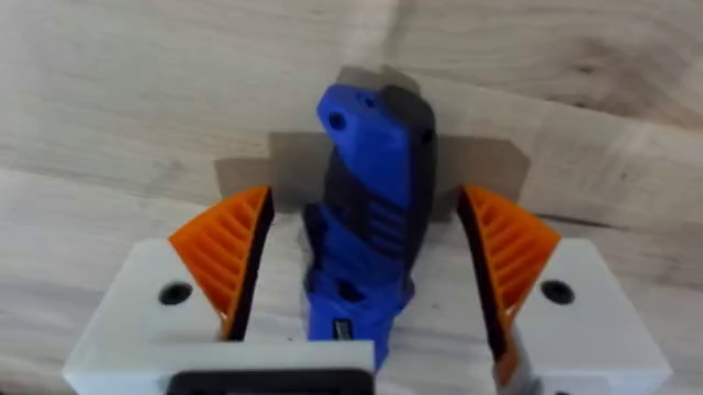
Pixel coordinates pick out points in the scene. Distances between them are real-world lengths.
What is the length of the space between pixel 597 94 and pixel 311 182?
0.134m

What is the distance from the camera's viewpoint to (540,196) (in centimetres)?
20.2

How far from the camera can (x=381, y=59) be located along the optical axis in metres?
0.165

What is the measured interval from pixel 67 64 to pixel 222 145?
71 millimetres

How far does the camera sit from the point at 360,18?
6.12 inches

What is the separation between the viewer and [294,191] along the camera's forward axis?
0.681 ft

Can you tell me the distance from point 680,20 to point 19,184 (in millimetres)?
313

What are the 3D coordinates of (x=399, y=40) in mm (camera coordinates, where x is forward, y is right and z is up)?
(159, 17, 60)

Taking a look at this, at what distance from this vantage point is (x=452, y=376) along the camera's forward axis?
308 millimetres

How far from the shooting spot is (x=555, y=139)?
0.598 feet

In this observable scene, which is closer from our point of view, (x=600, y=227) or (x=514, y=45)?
(x=514, y=45)

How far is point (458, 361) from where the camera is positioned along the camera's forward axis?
295mm

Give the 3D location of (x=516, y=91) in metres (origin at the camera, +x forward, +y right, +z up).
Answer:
(0.170, 0.068, 0.042)

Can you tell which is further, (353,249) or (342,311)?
(342,311)

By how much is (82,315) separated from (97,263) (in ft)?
0.210

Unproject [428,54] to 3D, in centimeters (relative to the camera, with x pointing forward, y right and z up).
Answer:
(16.2, 2.9, 5.6)

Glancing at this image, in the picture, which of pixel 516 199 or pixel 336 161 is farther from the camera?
pixel 516 199

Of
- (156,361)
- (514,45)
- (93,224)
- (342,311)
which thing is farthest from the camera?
(93,224)

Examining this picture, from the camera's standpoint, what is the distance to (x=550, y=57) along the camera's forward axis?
16.0 centimetres

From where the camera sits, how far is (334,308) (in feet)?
0.674

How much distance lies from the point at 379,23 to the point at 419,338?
21.2cm

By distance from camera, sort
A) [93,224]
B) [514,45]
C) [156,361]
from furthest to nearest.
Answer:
[93,224]
[514,45]
[156,361]

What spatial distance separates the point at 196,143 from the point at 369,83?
88 millimetres
